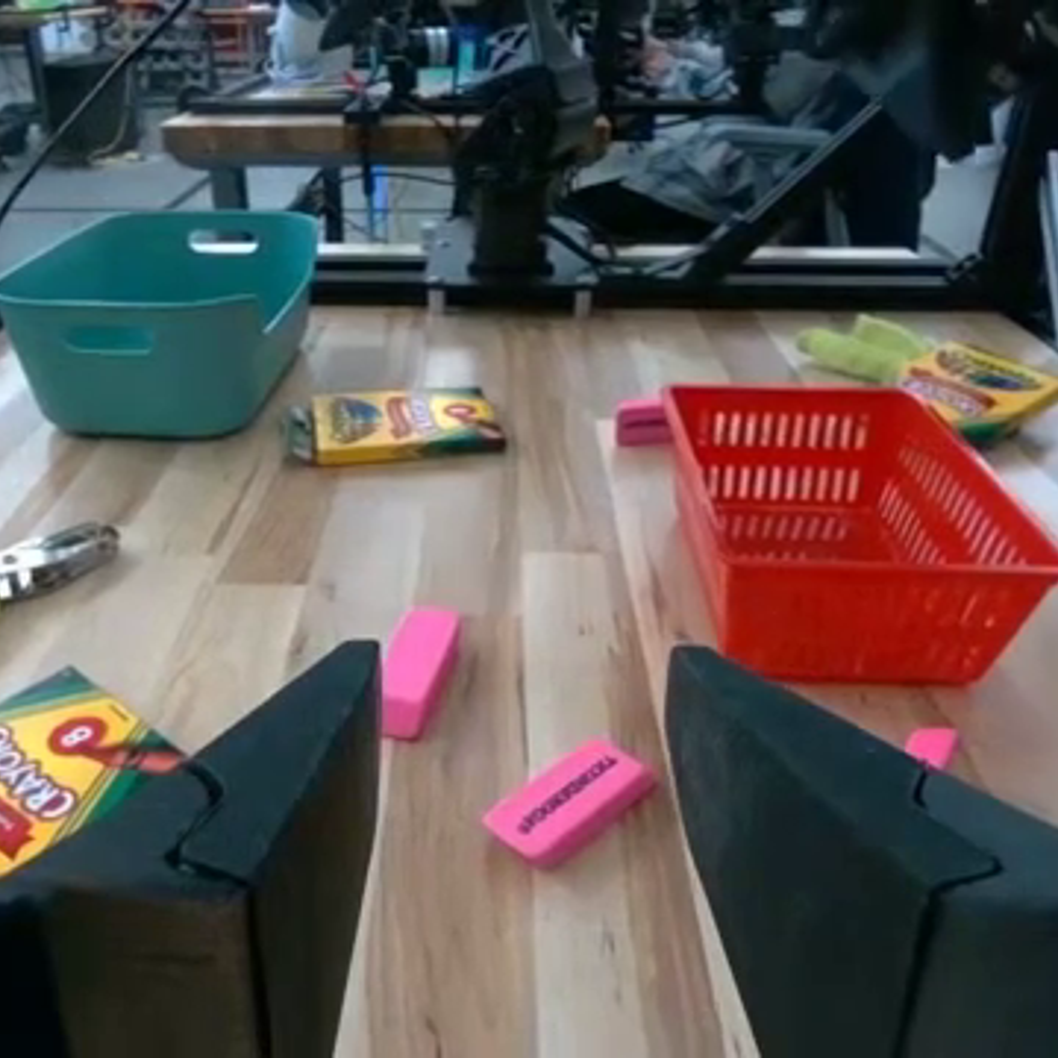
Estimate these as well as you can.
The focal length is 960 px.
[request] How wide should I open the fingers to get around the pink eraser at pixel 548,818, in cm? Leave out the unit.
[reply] 2.5
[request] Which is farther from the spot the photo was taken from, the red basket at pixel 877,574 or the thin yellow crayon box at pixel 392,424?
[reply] thin yellow crayon box
